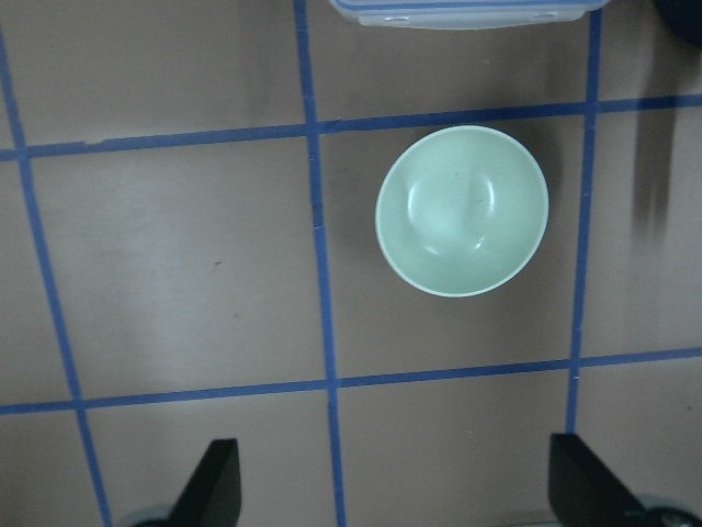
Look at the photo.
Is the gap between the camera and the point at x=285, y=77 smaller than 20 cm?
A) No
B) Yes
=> A)
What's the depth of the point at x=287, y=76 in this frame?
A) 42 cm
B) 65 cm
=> A)
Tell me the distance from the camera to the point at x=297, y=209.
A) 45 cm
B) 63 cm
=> A)
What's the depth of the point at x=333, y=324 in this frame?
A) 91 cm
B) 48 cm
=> B)
